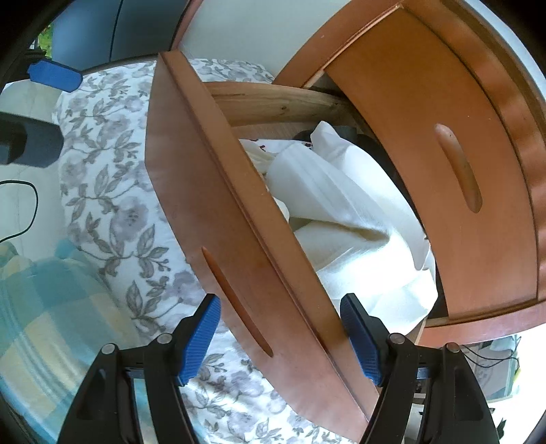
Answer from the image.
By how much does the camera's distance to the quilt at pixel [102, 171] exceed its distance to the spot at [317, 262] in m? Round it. 0.15
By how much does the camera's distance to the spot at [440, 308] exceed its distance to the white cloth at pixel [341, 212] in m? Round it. 0.13
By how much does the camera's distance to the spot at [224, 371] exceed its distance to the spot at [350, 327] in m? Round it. 0.20
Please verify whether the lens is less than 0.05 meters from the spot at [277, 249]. no
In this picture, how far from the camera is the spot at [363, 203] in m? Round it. 0.11
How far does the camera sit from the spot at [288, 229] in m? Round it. 0.09
